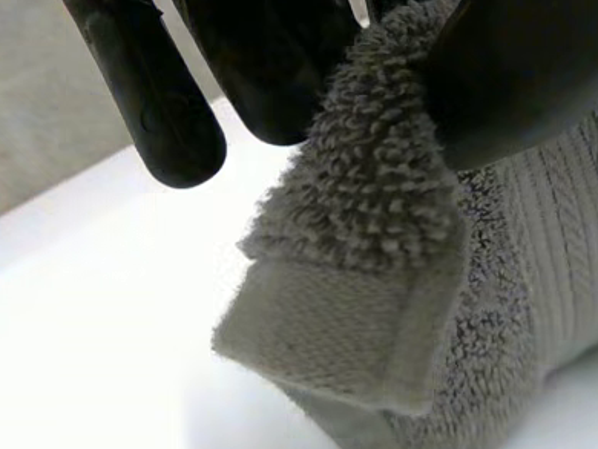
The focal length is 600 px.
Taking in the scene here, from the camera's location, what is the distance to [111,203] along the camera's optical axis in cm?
60.5

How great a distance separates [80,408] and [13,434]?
1.79 inches

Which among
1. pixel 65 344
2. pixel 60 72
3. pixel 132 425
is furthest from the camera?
pixel 60 72

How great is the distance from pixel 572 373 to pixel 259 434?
0.148 metres

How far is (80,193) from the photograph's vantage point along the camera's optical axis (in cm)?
66.0

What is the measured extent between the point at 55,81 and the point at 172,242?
295 millimetres

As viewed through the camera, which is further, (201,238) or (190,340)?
(201,238)

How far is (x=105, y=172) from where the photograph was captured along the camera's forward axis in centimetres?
68.0

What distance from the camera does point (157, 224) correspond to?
1.732 ft

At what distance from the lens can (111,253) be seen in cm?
52.0

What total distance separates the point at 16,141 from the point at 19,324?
0.887 feet

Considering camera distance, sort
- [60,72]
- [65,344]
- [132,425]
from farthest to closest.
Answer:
[60,72] > [65,344] > [132,425]

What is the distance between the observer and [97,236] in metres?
0.558

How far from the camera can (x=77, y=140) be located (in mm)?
700

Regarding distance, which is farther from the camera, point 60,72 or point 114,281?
point 60,72

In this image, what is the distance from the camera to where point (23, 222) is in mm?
660

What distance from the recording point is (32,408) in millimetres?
397

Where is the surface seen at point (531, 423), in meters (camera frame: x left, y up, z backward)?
(-0.093, -0.080, -0.239)

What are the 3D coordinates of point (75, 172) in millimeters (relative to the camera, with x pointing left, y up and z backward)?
(253, 61, -713)

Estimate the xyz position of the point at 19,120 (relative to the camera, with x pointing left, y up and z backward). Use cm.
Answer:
(30.0, 11.4, -67.4)

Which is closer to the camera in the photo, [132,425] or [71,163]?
[132,425]

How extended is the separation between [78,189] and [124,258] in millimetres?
207

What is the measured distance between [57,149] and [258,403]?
0.489m
